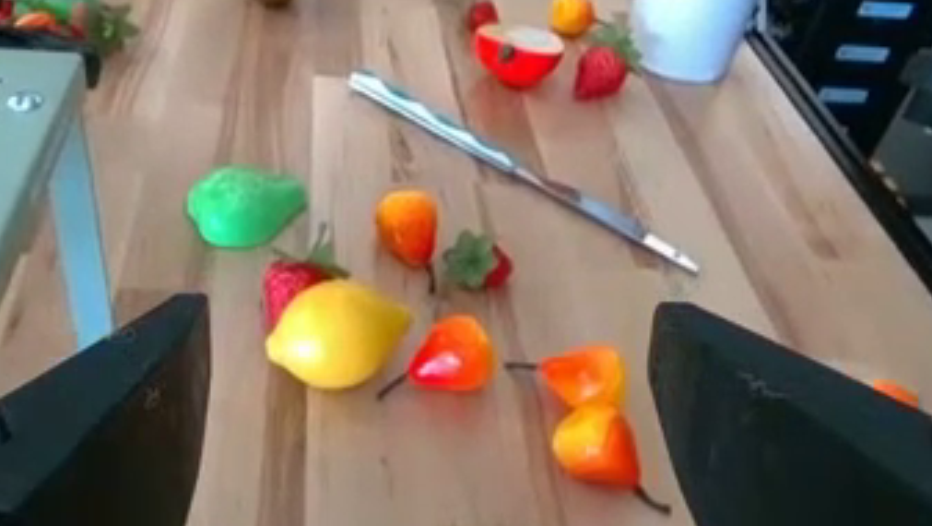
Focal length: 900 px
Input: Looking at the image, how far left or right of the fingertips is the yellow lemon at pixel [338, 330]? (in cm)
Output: 1.5 cm left
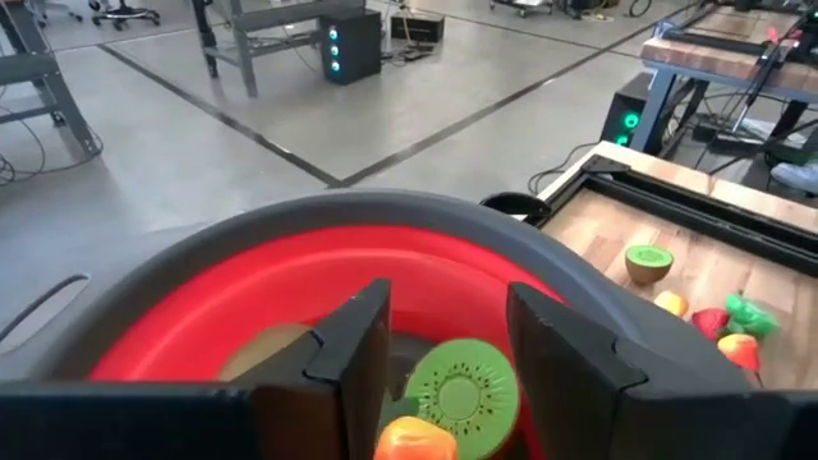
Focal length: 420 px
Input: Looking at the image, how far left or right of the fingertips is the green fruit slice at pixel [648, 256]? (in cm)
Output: 26.1 cm right
